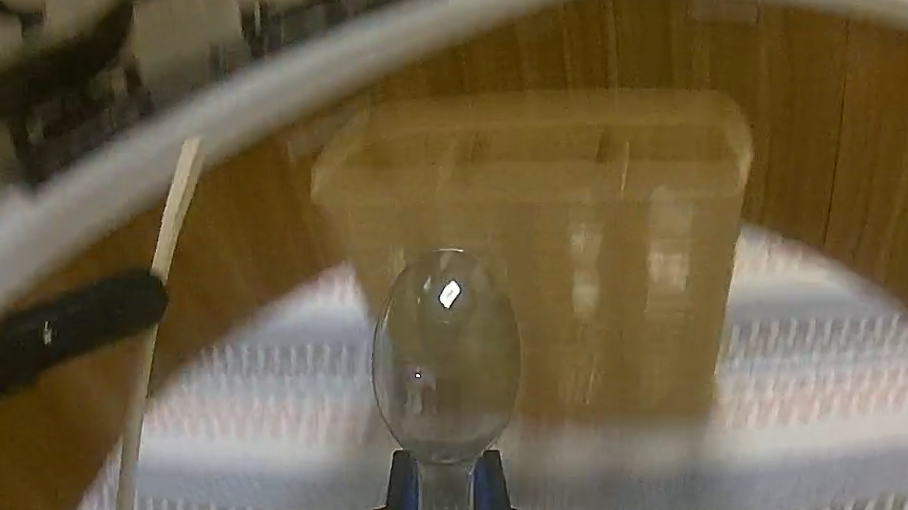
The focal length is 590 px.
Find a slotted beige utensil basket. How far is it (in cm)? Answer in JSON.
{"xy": [601, 203], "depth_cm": 21.5}
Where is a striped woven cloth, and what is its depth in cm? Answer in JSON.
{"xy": [861, 493], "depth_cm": 23.3}
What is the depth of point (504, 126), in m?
0.281
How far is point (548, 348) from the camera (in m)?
0.280
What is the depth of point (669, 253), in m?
0.224
